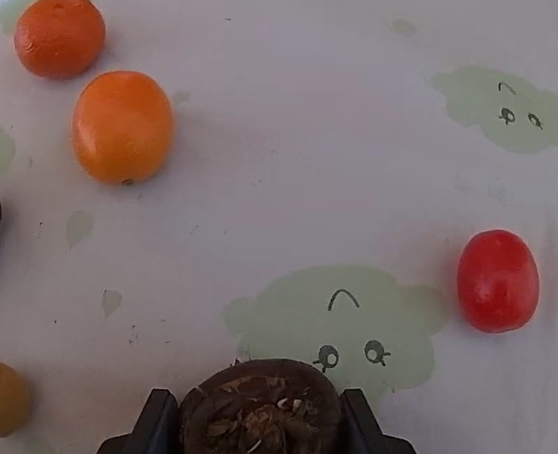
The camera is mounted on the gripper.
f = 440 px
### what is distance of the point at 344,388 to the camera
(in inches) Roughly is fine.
4

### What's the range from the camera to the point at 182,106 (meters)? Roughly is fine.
0.16

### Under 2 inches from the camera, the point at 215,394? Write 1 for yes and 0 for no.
0

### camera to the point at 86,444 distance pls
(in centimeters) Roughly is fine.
11

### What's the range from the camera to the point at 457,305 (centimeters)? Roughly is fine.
13

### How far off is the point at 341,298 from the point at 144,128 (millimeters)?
80

